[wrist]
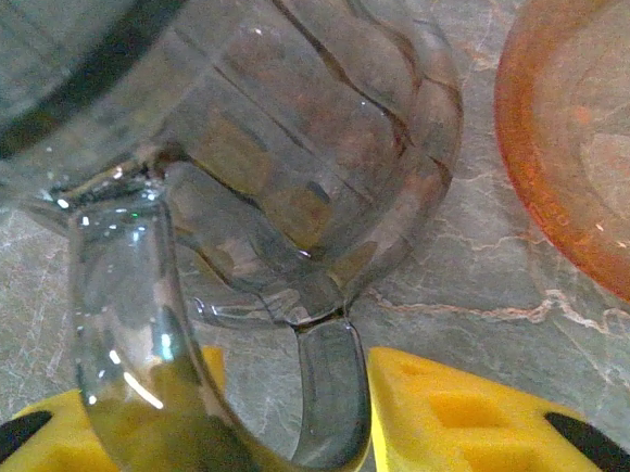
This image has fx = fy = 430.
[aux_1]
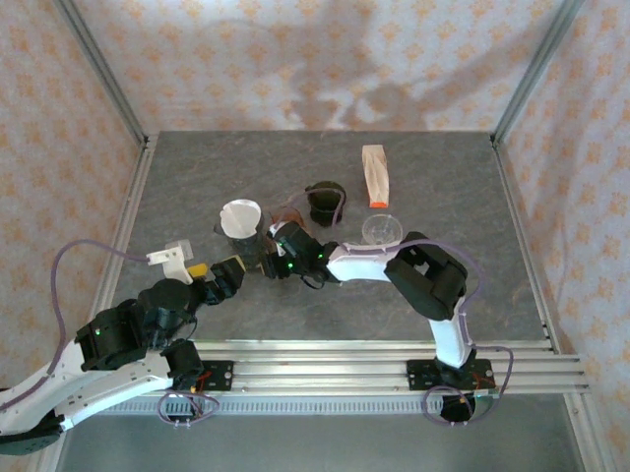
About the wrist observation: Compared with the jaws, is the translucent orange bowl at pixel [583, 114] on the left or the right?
right
